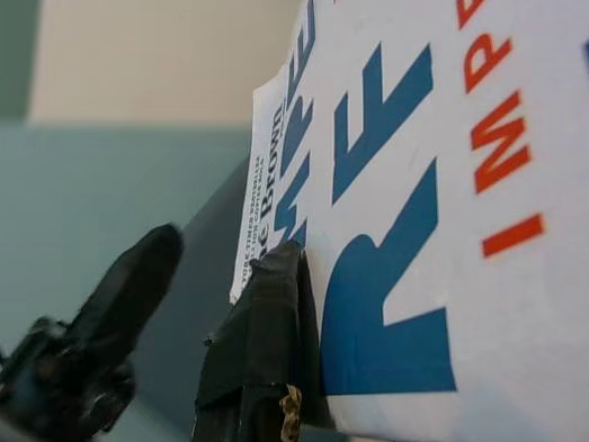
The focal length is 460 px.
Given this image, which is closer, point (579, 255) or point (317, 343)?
point (579, 255)

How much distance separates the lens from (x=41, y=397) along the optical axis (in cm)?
19.9

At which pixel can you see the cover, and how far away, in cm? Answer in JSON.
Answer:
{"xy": [460, 191], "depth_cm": 6.1}

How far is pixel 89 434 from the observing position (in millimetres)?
209

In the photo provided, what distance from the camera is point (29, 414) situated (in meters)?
0.20

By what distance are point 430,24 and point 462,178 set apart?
0.107ft

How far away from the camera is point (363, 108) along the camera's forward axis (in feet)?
0.32

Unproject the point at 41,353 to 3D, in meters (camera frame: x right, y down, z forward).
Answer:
(-0.112, 0.059, 0.202)

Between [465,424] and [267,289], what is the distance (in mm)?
37

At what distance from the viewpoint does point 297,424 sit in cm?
6.6

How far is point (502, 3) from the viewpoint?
62 millimetres

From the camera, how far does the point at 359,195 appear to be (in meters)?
0.09

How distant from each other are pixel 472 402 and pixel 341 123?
6.9 centimetres

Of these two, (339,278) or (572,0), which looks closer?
(572,0)

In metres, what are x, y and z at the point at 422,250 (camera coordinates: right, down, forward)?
(0.018, 0.004, 0.065)

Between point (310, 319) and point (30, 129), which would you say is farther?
point (30, 129)

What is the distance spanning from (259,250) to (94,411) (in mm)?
122

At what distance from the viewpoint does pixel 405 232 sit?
69mm
